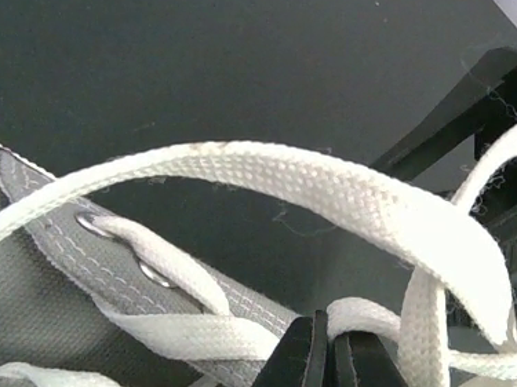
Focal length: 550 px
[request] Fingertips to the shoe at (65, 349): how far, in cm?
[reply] 4.9 cm
